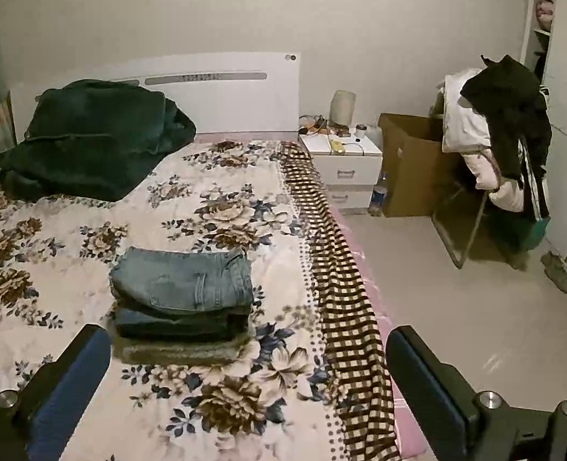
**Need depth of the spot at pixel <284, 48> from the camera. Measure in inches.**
67.6 inches

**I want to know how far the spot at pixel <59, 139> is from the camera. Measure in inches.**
47.2 inches

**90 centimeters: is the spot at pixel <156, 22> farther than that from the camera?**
yes

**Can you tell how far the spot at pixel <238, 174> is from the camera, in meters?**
1.446 meters

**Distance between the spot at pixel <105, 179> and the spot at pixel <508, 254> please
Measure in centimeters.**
245.5 centimeters

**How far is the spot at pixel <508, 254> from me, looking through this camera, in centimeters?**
194.8 centimeters

